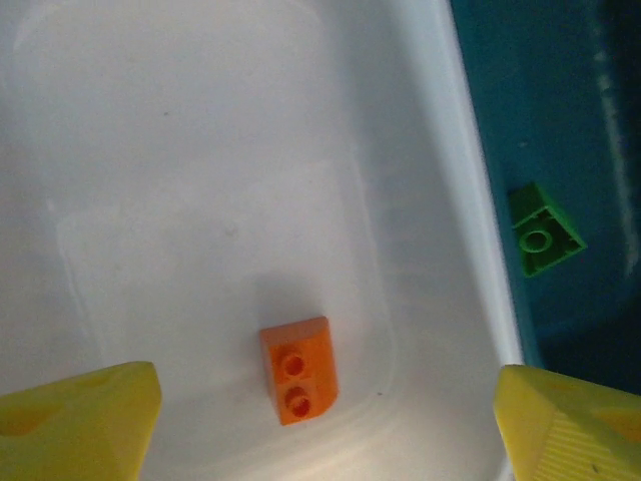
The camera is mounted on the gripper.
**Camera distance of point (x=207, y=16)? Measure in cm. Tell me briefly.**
16.2 cm.

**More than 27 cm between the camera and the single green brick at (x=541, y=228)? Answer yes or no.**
No.

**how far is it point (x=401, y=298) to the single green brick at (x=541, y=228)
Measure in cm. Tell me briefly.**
Looks like 7.7 cm.

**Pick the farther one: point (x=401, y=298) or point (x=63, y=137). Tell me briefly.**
Point (x=401, y=298), by depth.

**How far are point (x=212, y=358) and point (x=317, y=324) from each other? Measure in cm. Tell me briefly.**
Around 4.7 cm.

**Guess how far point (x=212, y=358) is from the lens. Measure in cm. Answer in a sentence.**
That's 16.6 cm.

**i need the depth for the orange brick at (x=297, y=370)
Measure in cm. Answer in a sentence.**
The orange brick at (x=297, y=370) sits about 14.9 cm away.

